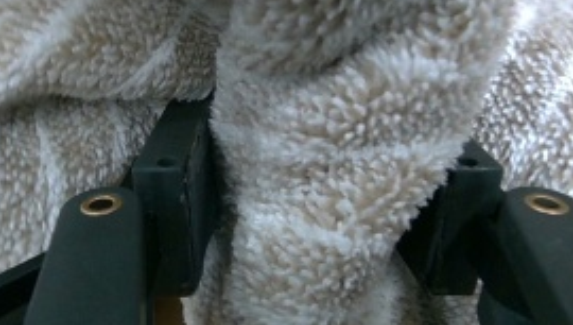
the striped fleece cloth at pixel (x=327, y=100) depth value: 7 centimetres
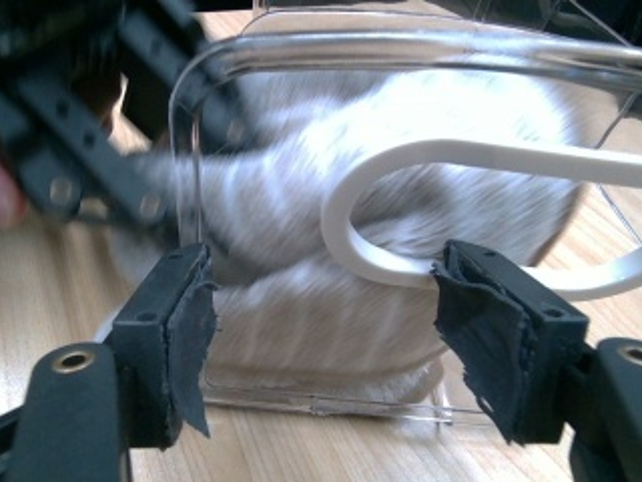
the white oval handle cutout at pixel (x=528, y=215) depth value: 10 centimetres
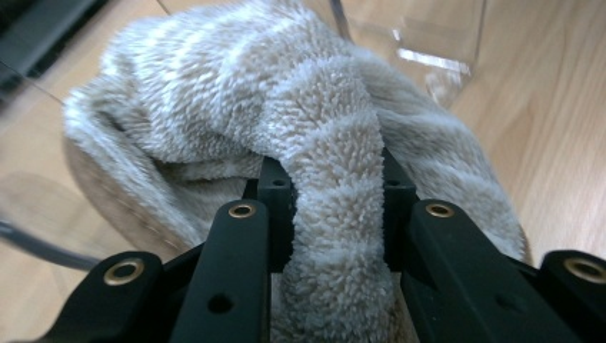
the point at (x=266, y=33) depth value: 9 centimetres
